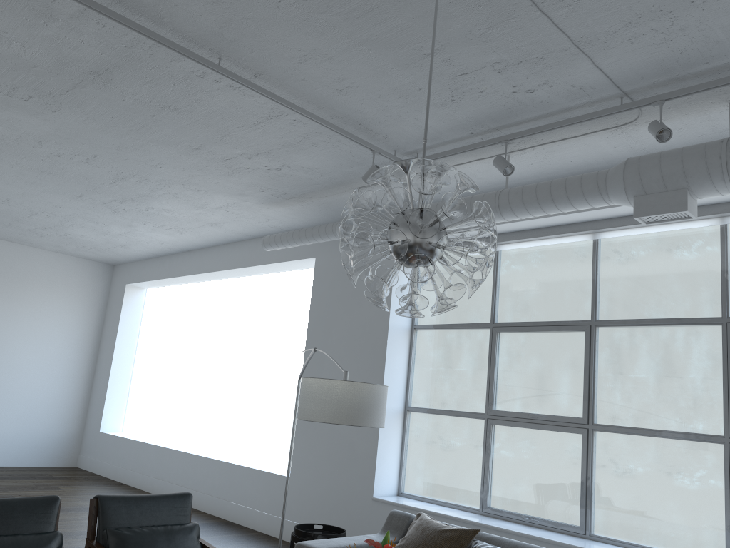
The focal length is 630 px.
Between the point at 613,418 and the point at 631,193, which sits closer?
the point at 631,193

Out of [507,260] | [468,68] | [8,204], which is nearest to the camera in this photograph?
[468,68]

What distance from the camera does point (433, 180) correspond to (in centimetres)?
203

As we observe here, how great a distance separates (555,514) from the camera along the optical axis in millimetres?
16591

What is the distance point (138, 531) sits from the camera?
12.0 ft

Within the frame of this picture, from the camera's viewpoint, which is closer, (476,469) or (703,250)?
(476,469)

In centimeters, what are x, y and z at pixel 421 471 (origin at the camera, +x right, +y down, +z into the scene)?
(130, 453, 1454)

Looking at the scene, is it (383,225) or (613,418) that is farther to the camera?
(613,418)

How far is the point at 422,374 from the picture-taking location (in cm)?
1562

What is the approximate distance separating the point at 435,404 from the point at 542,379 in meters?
3.54

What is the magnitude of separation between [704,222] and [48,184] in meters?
5.92

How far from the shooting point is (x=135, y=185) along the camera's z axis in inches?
242

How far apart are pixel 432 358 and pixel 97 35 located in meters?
13.2

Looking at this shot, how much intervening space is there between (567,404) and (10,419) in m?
13.7

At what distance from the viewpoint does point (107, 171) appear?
5.81 meters

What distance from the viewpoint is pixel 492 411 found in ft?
17.3

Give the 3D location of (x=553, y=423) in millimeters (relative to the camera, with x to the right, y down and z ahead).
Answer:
(1453, 1151, 4870)

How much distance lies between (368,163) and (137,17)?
2.11m

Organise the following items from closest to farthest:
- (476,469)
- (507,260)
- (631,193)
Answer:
(631,193) < (476,469) < (507,260)

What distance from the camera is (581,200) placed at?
4.00 metres

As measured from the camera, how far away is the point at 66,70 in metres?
3.96

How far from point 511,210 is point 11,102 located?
3.63m

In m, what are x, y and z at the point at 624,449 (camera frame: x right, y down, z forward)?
(7.19, 4.86, 17.50)
